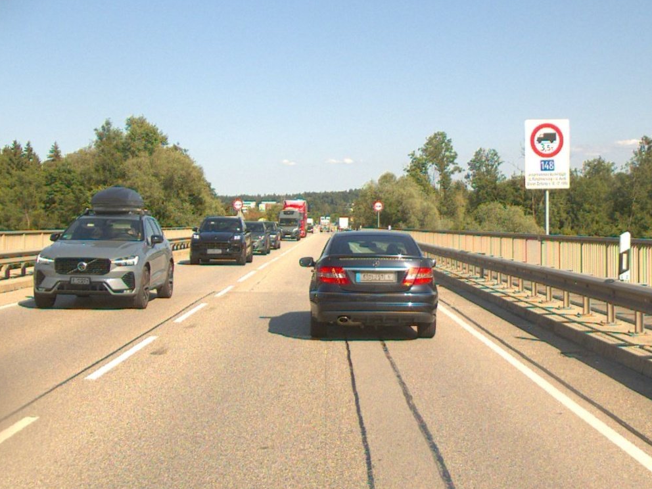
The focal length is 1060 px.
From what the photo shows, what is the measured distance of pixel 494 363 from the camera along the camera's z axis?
11.8 meters

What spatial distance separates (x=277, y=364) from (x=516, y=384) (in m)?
2.85

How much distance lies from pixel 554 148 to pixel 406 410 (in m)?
16.5

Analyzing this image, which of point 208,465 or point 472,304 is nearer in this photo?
point 208,465

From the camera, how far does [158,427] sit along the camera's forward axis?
818 centimetres

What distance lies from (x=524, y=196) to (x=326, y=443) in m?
17.6

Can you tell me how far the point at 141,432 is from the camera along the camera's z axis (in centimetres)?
790

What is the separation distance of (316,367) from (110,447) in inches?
172

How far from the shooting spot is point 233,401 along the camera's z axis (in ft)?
30.6

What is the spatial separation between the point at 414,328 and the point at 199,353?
268 cm

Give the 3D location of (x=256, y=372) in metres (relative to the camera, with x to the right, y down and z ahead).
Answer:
(-0.73, 1.28, 11.22)

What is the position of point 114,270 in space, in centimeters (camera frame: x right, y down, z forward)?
(-359, 42, 1819)

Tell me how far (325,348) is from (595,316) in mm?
4552

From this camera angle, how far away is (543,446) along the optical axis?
292 inches

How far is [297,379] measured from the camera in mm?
10665

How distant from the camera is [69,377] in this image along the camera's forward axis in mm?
10639

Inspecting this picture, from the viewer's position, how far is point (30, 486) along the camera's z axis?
20.8 feet

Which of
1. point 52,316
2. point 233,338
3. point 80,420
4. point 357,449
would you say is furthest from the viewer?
point 52,316

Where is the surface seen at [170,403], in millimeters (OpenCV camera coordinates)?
(-1334, 1301, 9164)

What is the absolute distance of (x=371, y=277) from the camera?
1293cm

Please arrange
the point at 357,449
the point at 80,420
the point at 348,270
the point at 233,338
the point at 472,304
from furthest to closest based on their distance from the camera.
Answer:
1. the point at 472,304
2. the point at 233,338
3. the point at 348,270
4. the point at 80,420
5. the point at 357,449

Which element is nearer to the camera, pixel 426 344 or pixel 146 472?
pixel 146 472

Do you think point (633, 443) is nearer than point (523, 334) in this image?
Yes
